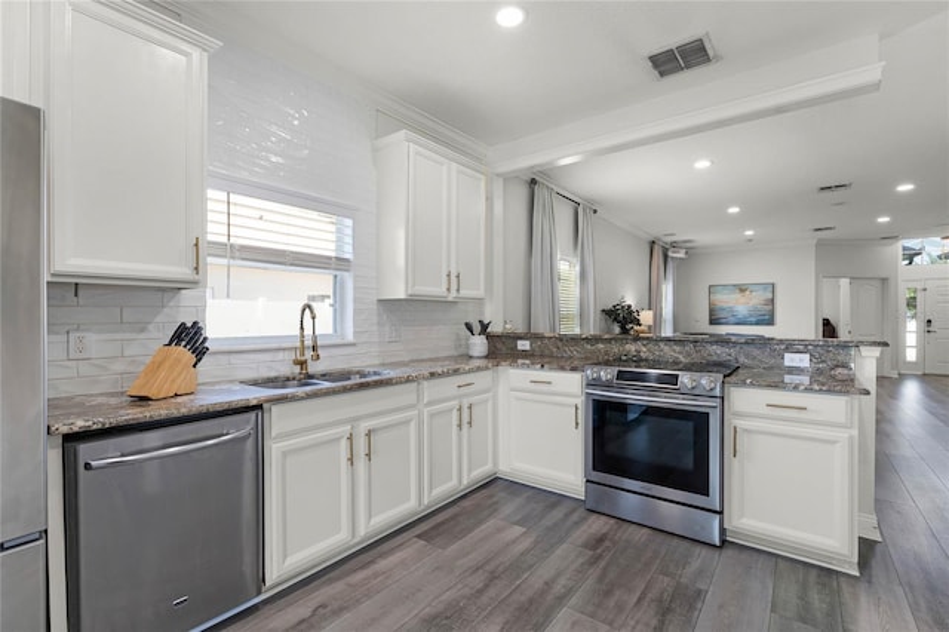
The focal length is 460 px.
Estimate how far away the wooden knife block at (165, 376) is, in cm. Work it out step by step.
Edge pixels: (127, 390), (194, 390)
Real size ≈ 26.9 cm
Size in the image = 194 - 127 = 67 px
Distance = focal length · real size / size in the image = 460 · 26.9 / 67 = 184.7 cm
